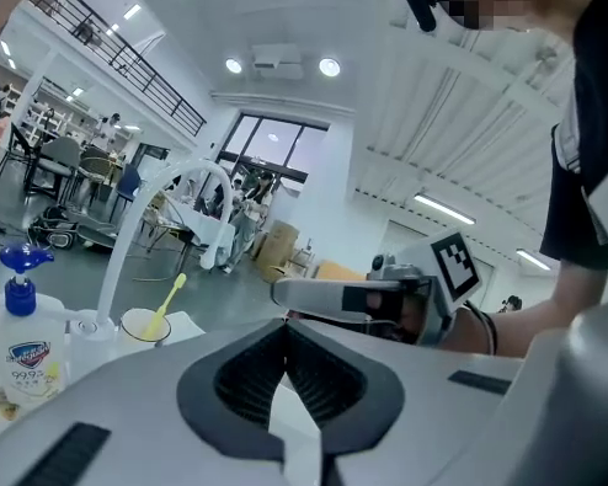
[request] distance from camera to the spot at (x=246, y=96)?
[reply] The camera is 495 centimeters from the spot at (x=246, y=96).
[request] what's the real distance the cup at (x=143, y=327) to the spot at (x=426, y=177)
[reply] Roughly 340 centimeters in a straight line.
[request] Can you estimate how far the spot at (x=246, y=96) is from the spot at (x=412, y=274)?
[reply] Roughly 716 centimeters in a straight line.
